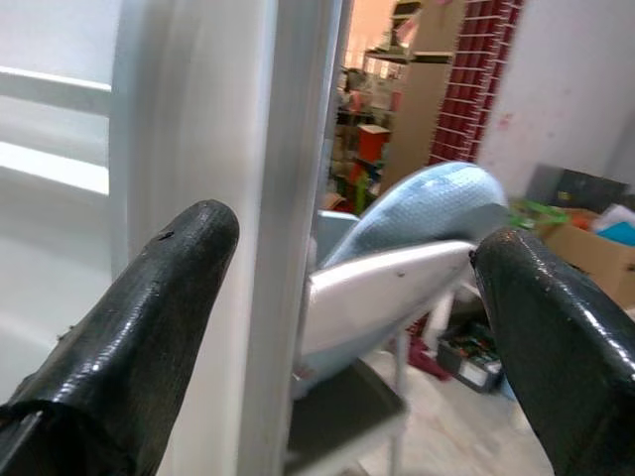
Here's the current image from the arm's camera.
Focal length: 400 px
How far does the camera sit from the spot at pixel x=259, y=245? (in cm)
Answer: The depth is 23.4 cm.
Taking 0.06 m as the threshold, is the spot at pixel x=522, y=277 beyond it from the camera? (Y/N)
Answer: Y.
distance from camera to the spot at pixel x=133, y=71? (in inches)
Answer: Maybe 6.2 in.
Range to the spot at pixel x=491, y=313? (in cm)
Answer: Close to 9.4 cm.
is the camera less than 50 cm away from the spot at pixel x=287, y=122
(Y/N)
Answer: Y.
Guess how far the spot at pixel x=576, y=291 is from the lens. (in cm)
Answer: The camera is 7.0 cm from the spot at pixel x=576, y=291.
